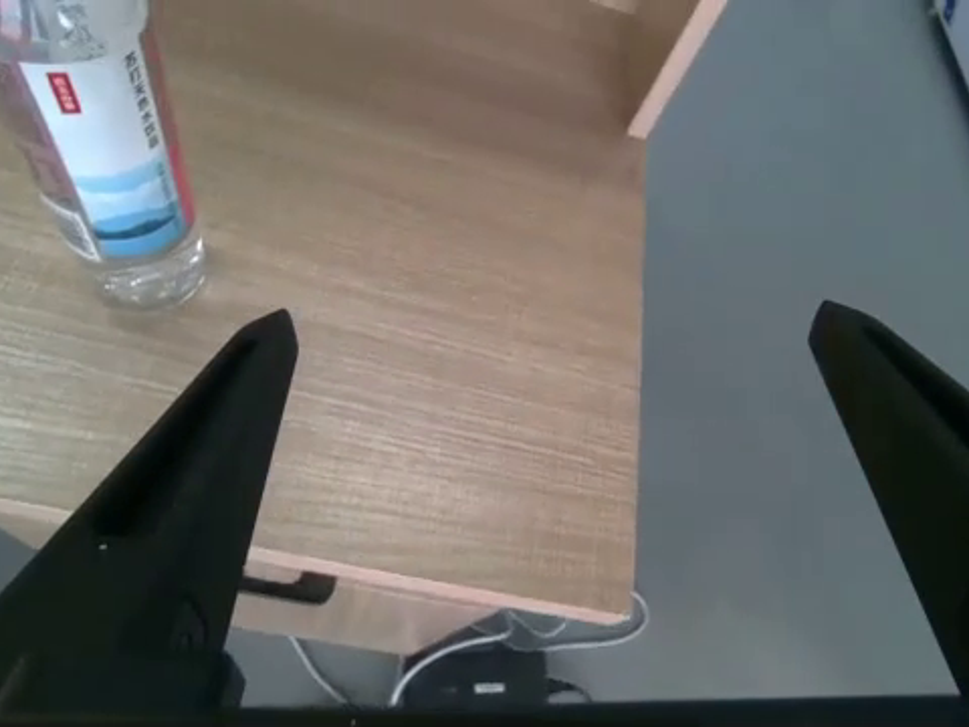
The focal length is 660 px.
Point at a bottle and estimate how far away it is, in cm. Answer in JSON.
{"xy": [67, 51], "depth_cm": 19.9}
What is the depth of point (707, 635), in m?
1.083
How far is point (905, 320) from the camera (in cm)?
156.1
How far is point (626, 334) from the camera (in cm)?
37.4
